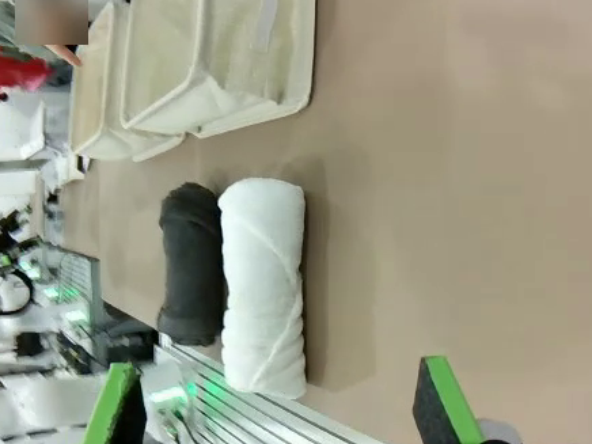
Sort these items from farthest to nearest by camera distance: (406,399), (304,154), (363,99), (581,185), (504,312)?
(304,154)
(363,99)
(406,399)
(504,312)
(581,185)

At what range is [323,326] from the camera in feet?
1.554

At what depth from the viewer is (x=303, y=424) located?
2.422 feet

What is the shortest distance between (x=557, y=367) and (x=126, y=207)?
2.961 feet

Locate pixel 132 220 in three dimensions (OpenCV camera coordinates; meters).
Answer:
(-0.334, -0.005, 0.967)

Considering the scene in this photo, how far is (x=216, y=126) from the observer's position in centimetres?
64.3

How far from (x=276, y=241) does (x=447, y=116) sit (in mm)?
193

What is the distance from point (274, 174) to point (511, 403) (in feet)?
1.147

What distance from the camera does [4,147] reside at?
4419 millimetres

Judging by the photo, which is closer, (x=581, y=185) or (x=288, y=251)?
(x=581, y=185)

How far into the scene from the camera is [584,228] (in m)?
0.270

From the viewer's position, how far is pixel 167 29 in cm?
66.0

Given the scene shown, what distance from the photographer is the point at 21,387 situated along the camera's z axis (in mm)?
873

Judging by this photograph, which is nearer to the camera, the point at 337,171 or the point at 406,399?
the point at 406,399

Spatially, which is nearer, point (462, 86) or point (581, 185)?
point (581, 185)

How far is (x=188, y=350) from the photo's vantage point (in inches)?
42.09

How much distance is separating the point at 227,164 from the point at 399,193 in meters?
0.304

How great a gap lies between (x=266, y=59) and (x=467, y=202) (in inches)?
9.70

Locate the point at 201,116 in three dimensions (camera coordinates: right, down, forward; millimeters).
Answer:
(-106, -120, 542)

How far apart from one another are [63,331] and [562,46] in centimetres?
228.9

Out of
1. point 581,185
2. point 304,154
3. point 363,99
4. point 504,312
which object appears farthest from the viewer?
point 304,154

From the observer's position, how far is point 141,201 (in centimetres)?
91.9

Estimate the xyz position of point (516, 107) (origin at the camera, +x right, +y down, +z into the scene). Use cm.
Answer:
(15.2, -8.0, 31.1)
